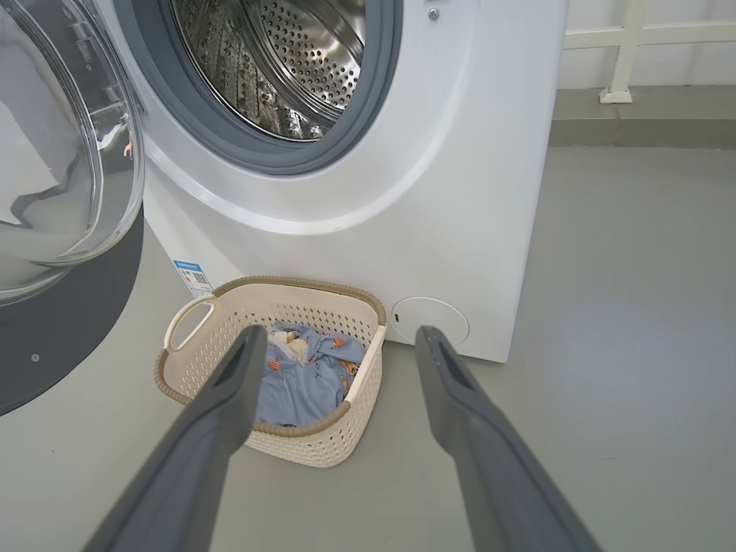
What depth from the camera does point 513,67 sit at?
297mm

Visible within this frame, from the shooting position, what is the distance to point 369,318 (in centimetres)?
51.3

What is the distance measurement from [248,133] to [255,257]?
0.580 feet

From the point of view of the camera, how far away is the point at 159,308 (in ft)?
2.45

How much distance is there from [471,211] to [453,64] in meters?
0.14

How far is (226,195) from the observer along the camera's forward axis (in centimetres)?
51.4

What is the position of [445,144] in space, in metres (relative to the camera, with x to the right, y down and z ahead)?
(0.070, -0.119, 0.353)

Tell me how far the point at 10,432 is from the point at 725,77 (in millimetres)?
1707

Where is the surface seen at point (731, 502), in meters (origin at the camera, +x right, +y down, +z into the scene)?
(0.362, 0.226, 0.396)

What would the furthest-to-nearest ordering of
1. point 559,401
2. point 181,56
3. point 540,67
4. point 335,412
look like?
1. point 559,401
2. point 181,56
3. point 335,412
4. point 540,67

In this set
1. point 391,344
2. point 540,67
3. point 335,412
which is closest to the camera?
point 540,67

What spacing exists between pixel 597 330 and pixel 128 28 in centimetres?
70.9

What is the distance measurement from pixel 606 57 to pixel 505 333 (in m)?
0.88

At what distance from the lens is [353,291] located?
517 millimetres

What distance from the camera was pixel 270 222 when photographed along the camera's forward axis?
51.1 centimetres

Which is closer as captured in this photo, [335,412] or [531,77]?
[531,77]

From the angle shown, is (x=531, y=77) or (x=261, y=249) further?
(x=261, y=249)

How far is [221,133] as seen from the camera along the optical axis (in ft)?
1.51

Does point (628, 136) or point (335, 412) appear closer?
point (335, 412)

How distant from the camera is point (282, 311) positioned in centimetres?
59.0

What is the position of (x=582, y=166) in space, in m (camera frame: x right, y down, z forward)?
(0.489, -0.251, 0.921)

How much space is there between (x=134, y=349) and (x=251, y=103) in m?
0.49

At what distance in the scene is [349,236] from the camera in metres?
0.47
